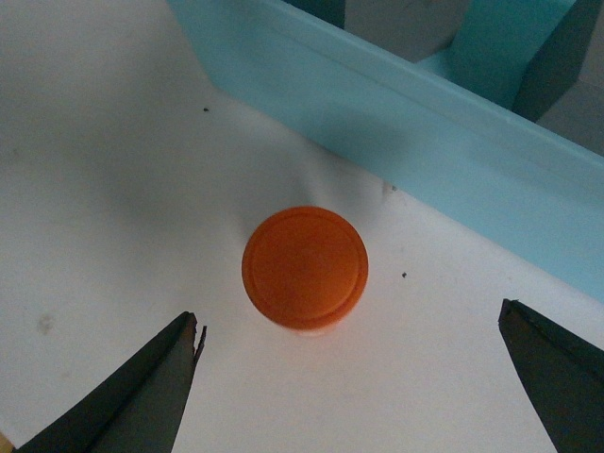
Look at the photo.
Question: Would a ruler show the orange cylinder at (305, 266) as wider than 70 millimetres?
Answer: No

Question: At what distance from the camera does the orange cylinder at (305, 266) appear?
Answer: 14.2 centimetres

